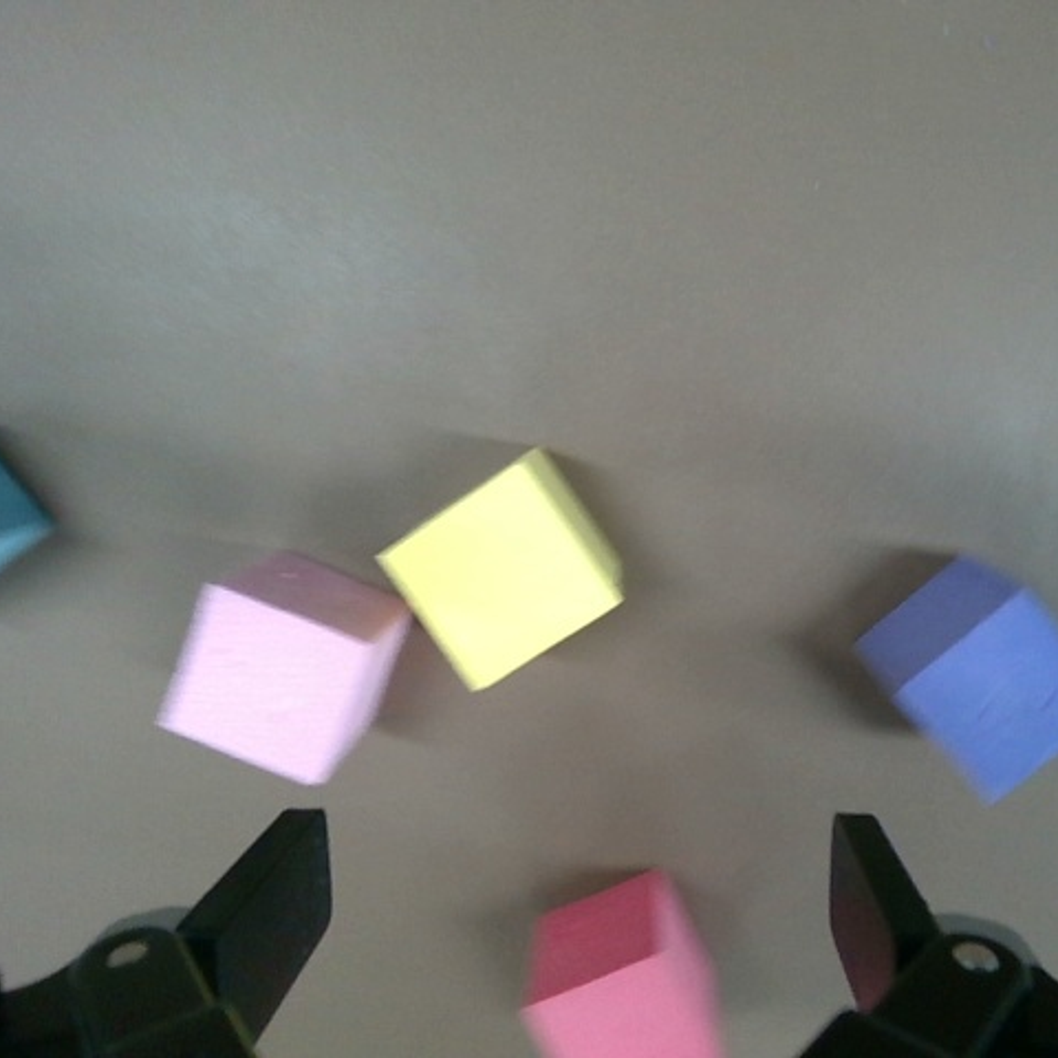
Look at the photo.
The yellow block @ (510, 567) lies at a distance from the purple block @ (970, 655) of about 16.9cm.
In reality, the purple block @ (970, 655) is 7.9cm wide.
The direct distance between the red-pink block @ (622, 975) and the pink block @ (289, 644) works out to 18.1cm.
